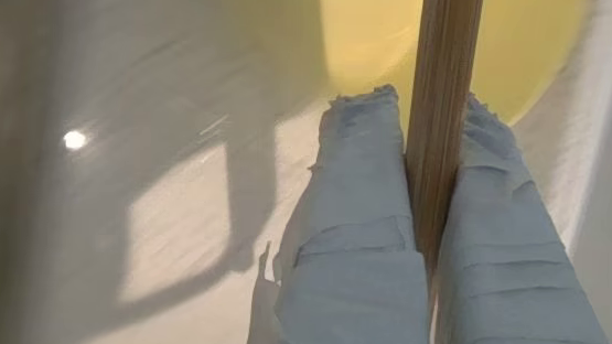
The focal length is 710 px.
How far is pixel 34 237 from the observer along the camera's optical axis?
19.2 cm

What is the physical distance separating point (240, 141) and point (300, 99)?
0.023 m

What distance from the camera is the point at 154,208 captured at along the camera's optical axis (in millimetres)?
205

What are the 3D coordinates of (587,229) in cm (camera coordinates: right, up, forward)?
(12.0, -2.5, 29.8)

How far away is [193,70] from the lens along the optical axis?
201mm

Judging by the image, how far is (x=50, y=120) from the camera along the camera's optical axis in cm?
18.7

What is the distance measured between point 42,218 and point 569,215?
8.06 inches

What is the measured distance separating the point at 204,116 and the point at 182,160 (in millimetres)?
14

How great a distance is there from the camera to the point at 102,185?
7.66 inches

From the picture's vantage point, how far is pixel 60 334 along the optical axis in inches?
7.79

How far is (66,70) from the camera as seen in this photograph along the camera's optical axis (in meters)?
0.185

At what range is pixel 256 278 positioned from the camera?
0.231 m

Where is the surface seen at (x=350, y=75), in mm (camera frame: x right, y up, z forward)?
(14, 31, 225)

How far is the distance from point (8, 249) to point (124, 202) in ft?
0.104

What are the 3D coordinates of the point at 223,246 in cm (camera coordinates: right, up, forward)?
(-2.5, -2.3, 22.1)

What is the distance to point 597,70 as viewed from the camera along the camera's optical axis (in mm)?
266
